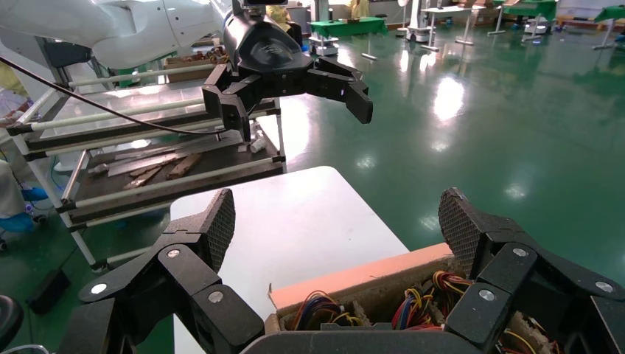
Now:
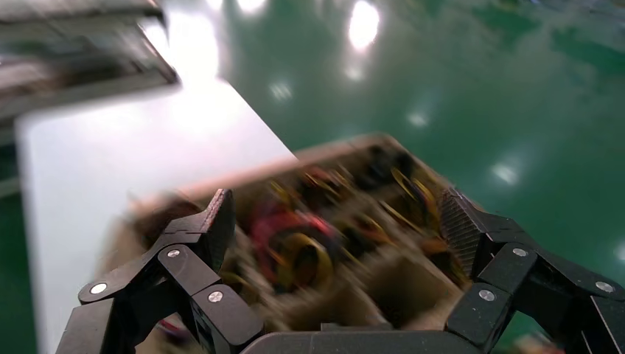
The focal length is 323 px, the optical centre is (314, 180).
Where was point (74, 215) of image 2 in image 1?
hidden
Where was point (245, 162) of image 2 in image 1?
[346, 241]
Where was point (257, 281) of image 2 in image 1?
out of view
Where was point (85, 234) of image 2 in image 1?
hidden
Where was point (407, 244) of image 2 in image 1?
out of view
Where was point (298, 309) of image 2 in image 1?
out of view
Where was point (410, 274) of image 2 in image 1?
out of view
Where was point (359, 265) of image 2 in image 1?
out of view
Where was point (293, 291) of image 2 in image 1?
out of view
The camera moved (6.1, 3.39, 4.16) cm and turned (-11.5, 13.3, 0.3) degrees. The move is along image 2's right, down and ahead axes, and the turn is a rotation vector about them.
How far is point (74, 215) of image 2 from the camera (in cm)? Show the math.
Match in image 1: hidden, so can't triangulate
Depth by eye: about 67.0 cm
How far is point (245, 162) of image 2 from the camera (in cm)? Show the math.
Match in image 1: (346, 241)
Lens distortion: small
Corrected for the turn = (346, 241) rotated by (11.5, -13.3, -0.3) degrees = (271, 175)
Disparity in x = 271 - 245 = 26 px
Pixels from centre = 271 - 314 = -43 px
Depth = (focal length * move right - pixels from centre * move ahead) / disparity = (323 * 6.1 - (-43) * 4.16) / 26 = (1970.3 - (-178.88)) / 26 = 2149.18 / 26 = 82.7 cm
